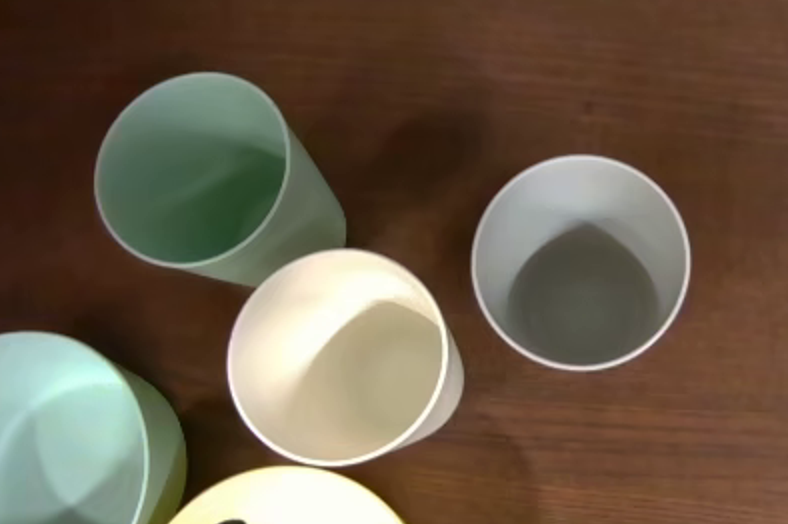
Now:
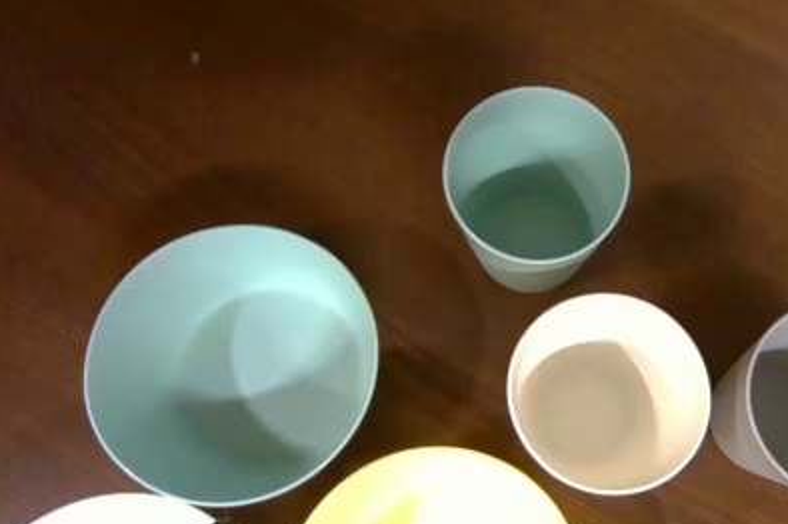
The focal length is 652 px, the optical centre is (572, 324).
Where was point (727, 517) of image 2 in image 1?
[586, 424]
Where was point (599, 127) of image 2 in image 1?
[244, 92]
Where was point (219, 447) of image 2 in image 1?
out of view
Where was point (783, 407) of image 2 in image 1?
[603, 290]
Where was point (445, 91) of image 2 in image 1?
hidden
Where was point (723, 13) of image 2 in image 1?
out of view
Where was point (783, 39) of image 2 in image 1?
out of view
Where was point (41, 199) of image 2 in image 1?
out of view
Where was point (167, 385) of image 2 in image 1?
out of view
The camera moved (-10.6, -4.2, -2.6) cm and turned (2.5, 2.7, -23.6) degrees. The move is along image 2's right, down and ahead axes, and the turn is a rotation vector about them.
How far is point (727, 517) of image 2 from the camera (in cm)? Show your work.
In image 1: (586, 424)
Lens distortion: small
Corrected for the turn = (586, 424) rotated by (-2.5, -2.7, 23.6) degrees = (509, 444)
Disparity in x = 509 - 727 = -218 px
Pixels from centre = 509 - 572 = -63 px
Depth = (focal length × move right - pixels from centre × move ahead) / disparity = (652 × (-10.6) - (-63) × (-2.6)) / (-218) = (-6911.2 - 163.8) / (-218) = -7075 / (-218) = 32.5 cm
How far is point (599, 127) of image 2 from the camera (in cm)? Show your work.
In image 1: (244, 92)
Lens distortion: small
Corrected for the turn = (244, 92) rotated by (-2.5, -2.7, 23.6) degrees = (328, 1)
Disparity in x = 328 - 599 = -271 px
Pixels from centre = 328 - 572 = -244 px
Depth = (focal length × move right - pixels from centre × move ahead) / disparity = (652 × (-10.6) - (-244) × (-2.6)) / (-271) = (-6911.2 - 634.4) / (-271) = -7545.6 / (-271) = 27.8 cm
